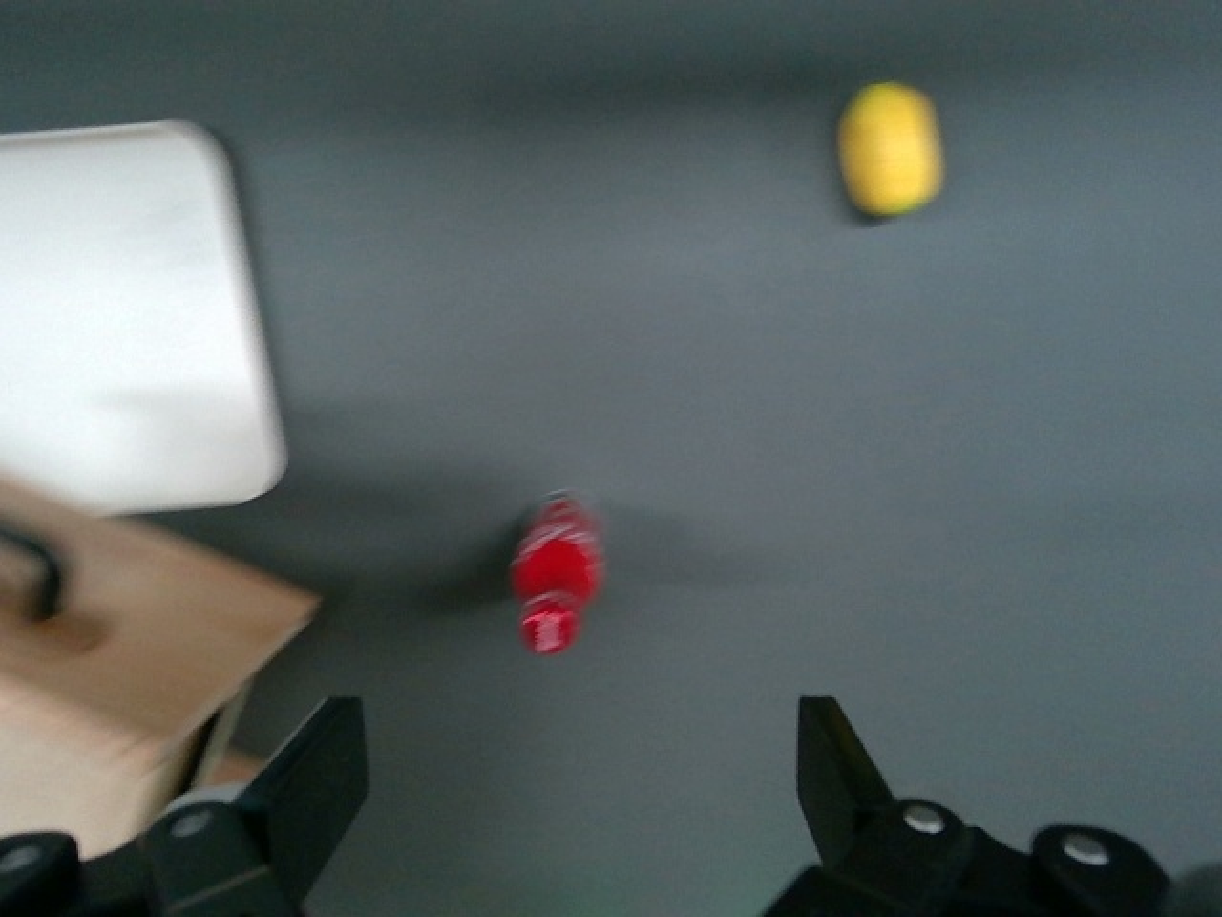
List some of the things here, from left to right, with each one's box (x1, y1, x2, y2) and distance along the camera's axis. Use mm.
- white tray: [0, 122, 284, 512], 545 mm
- red bottle: [512, 493, 603, 655], 450 mm

